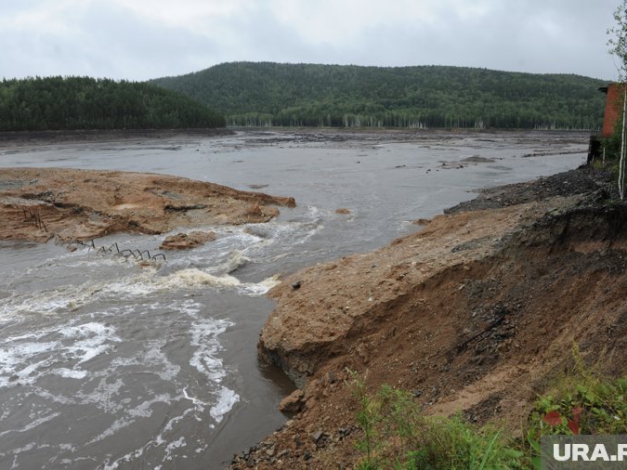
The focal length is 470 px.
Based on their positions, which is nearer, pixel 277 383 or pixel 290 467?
pixel 290 467

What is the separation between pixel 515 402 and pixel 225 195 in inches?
783

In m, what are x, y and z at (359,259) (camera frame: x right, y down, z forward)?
(1.14, 0.61, 11.76)

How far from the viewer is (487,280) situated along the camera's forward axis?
8.25 m

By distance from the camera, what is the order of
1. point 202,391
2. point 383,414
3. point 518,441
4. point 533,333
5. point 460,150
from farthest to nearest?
point 460,150, point 202,391, point 533,333, point 383,414, point 518,441

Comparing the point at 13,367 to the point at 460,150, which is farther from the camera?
the point at 460,150

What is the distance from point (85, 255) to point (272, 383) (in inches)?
423

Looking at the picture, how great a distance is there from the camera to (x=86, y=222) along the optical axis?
19.6 m

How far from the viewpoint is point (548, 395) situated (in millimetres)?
4303

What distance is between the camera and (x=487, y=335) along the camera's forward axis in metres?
6.97

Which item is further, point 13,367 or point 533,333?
point 13,367

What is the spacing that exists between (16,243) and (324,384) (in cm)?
1573

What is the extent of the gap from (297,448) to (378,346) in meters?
2.34

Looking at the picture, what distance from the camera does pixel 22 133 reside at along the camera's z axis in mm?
75861

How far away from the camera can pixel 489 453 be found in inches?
142

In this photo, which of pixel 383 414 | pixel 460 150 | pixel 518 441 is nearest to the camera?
pixel 518 441

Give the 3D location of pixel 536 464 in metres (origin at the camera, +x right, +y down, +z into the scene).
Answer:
(1.63, 1.68, 3.45)

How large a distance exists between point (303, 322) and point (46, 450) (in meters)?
4.39

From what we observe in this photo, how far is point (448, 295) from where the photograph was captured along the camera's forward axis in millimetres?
8248

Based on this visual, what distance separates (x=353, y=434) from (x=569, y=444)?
2.88m

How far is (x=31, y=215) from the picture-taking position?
19.5 meters

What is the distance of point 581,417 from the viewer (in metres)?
3.84

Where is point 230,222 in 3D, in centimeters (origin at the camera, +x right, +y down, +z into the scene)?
(-353, -54, 2014)
